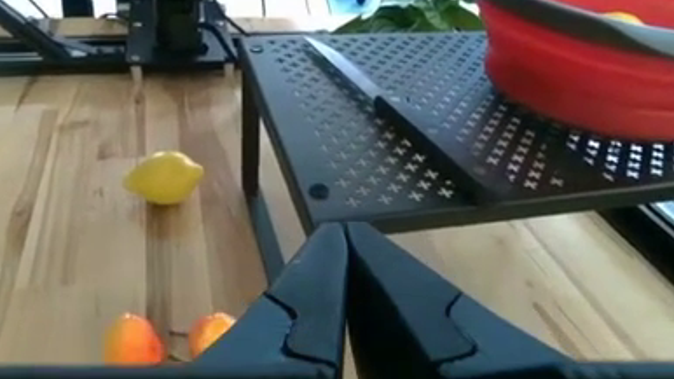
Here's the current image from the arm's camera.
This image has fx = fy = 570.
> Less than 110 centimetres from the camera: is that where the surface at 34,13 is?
Yes.
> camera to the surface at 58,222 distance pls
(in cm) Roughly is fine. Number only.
43
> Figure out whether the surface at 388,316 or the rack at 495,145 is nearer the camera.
surface at 388,316
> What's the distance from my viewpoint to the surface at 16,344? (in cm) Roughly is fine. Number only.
34
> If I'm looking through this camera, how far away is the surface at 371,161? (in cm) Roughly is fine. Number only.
30
